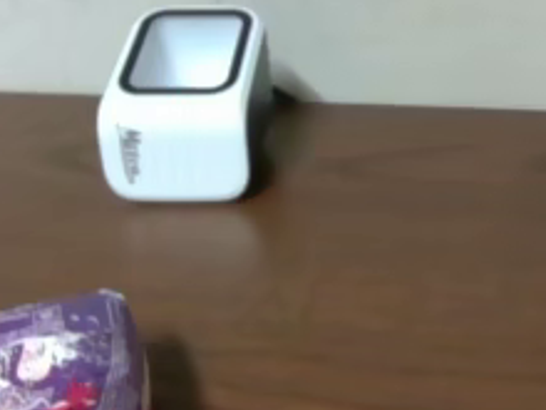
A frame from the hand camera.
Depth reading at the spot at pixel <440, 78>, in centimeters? 58.7 cm
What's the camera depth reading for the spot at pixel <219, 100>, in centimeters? 48.2 cm
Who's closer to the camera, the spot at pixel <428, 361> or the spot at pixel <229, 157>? The spot at pixel <428, 361>
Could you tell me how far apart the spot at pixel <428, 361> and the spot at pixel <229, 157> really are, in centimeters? 18.8 cm
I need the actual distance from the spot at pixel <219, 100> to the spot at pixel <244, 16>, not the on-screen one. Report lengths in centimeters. 8.4 cm
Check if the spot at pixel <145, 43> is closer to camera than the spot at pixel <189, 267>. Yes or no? No
